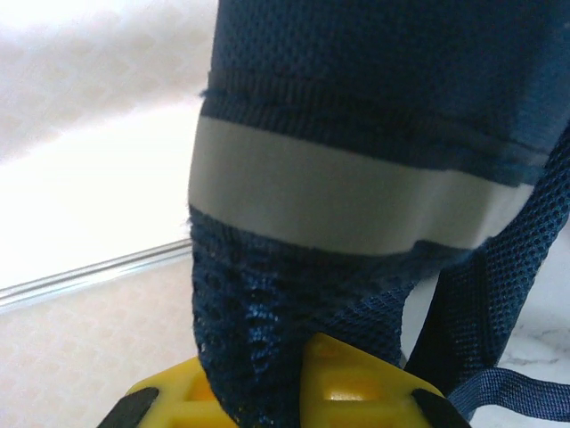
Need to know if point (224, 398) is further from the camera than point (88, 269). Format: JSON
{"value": false}

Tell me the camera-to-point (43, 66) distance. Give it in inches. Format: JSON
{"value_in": 16.0}

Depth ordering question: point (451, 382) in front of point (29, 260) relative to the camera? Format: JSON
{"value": true}

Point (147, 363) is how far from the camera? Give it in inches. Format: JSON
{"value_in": 29.8}

